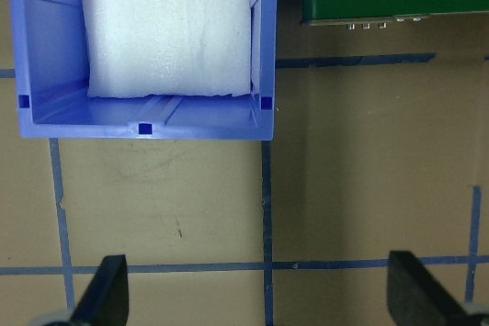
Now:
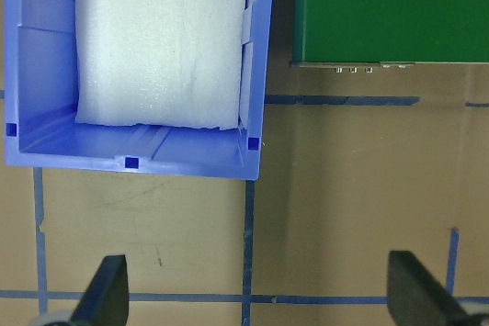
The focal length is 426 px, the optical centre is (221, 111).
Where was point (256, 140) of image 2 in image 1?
[269, 99]
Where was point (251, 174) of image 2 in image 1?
[266, 134]
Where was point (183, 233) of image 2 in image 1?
[201, 203]
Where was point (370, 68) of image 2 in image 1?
[384, 23]
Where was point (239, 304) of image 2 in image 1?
[261, 271]
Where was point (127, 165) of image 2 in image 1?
[140, 131]
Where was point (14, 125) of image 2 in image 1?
[26, 96]
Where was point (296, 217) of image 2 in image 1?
[314, 181]
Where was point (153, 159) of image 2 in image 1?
[166, 124]
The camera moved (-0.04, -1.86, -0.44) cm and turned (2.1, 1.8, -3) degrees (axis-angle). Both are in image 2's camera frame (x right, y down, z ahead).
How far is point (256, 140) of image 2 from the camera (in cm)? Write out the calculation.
Same point in image 1: (269, 99)
Lens distortion: small
With the camera's turn undone = (269, 99) rotated by (-2.1, -1.8, 3) degrees = (256, 117)
Parallax in y = 117 - 140 = -23 px
Pixels from centre = 117 - 111 = 6 px
Depth = (focal length * move down - pixels from centre * move ahead) / parallax = (426 * (-1.86) - 6 * (-0.44)) / (-23) = (-792.36 - (-2.64)) / (-23) = -789.72 / (-23) = 34.3 cm
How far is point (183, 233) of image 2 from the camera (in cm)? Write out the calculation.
Same point in image 1: (201, 203)
Lens distortion: small
With the camera's turn undone = (201, 203) rotated by (-2.1, -1.8, 3) degrees = (182, 218)
Parallax in y = 218 - 233 = -15 px
Pixels from centre = 218 - 111 = 107 px
Depth = (focal length * move down - pixels from centre * move ahead) / parallax = (426 * (-1.86) - 107 * (-0.44)) / (-15) = (-792.36 - (-47.08)) / (-15) = -745.28 / (-15) = 49.7 cm
